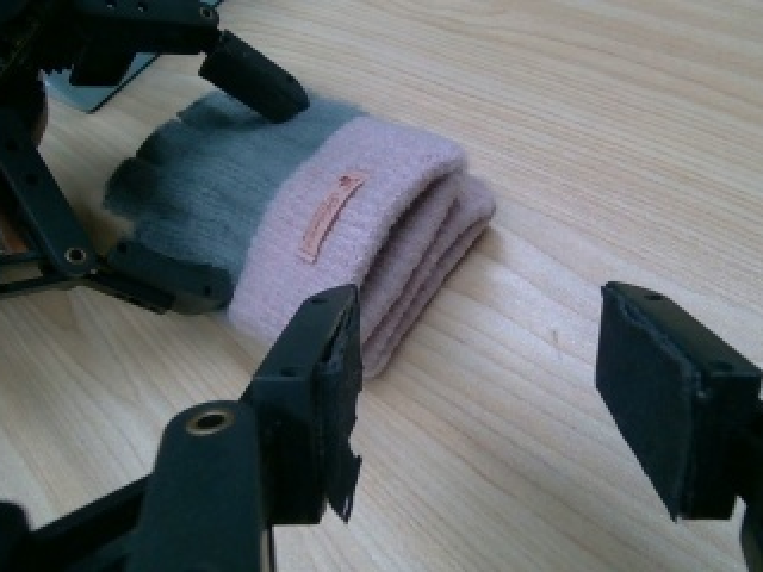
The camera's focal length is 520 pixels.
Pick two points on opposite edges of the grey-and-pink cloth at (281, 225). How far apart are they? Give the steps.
True size ~ 7.4 cm
Edge pixels: (234, 291), (363, 114)
Apparent size = sqrt((363 - 234)**2 + (291 - 114)**2) = 219 px
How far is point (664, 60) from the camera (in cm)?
21.5
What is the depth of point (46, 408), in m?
0.186
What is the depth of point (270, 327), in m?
0.155
